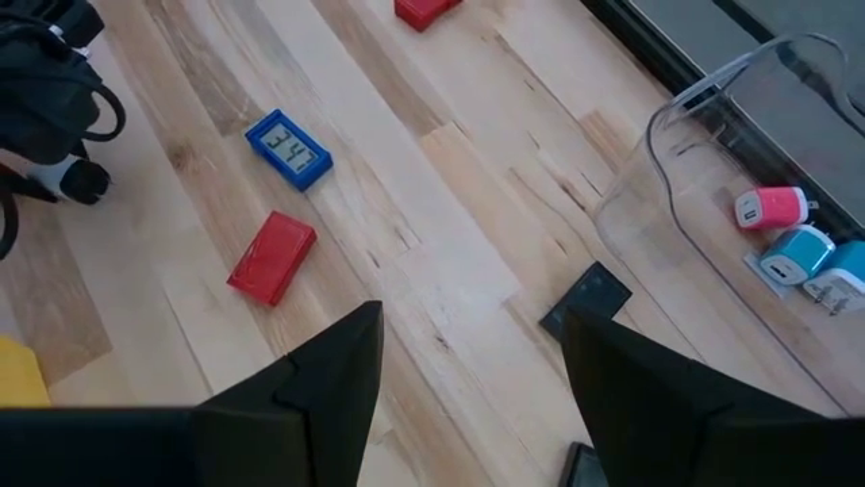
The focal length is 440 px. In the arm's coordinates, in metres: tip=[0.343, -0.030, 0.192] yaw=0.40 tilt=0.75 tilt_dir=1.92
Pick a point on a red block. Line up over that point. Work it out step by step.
Red block: pixel (268, 264)
Going straight down, the gripper lands at: (433, 387)
Error right in the picture: about -0.118 m
Error up in the picture: about 0.079 m
Picture right, in the arm's axes = (cos(yaw), sin(yaw)) = (cos(0.40), sin(0.40)) = (0.921, 0.389)
Picture up, in the arm's axes = (-sin(yaw), cos(yaw)) = (-0.389, 0.921)
Move = error right * picture right + error up * picture up = -0.118 * (0.921, 0.389) + 0.079 * (-0.389, 0.921) = (-0.139, 0.027) m
Target = tip + move = (0.343, -0.030) + (-0.139, 0.027) = (0.204, -0.003) m
Distance to move = sqrt((-0.139)^2 + 0.027^2) = 0.142 m
Lined up already (within 0.02 m)? 0.142 >= 0.02, so no
